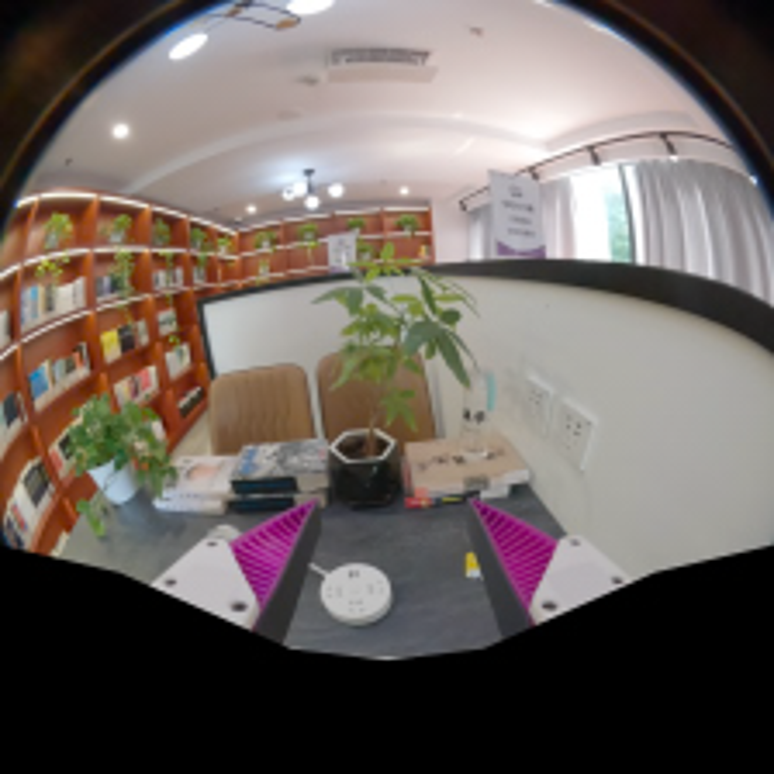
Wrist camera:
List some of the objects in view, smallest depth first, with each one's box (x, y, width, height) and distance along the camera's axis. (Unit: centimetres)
- round white power strip: [321, 563, 69, 62], 34.2 cm
- white wall socket: [556, 401, 42, 69], 39.9 cm
- white wall socket: [525, 377, 28, 58], 49.3 cm
- white banner: [491, 173, 55, 86], 54.4 cm
- book: [232, 439, 96, 55], 56.5 cm
- book: [404, 432, 125, 66], 58.4 cm
- brown chair: [207, 363, 111, 93], 103.4 cm
- brown chair: [318, 352, 117, 101], 110.0 cm
- white banner: [328, 232, 28, 38], 147.7 cm
- green potted plant: [152, 218, 21, 27], 200.1 cm
- ceiling chandelier: [283, 169, 63, 42], 223.5 cm
- green potted plant: [252, 228, 28, 24], 412.8 cm
- green potted plant: [397, 214, 21, 21], 427.9 cm

